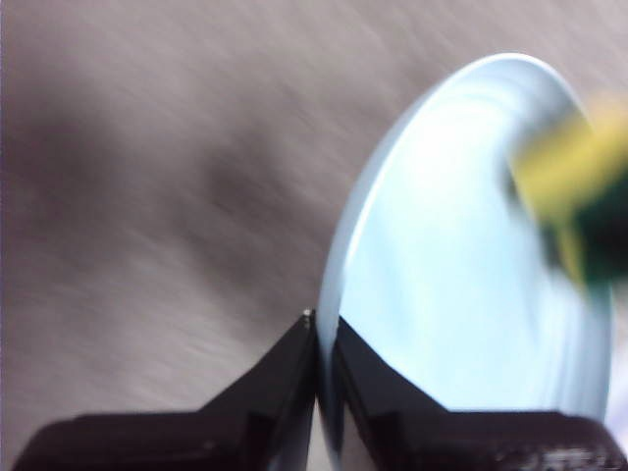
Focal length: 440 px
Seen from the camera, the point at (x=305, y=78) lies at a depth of 31 centimetres.
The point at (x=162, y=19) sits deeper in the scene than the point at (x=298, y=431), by 18 centimetres.
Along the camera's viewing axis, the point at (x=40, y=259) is 22 centimetres out.
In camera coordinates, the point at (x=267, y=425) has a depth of 7 centimetres.
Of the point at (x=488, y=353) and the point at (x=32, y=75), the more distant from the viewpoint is the point at (x=32, y=75).
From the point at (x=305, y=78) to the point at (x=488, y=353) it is 21 centimetres.
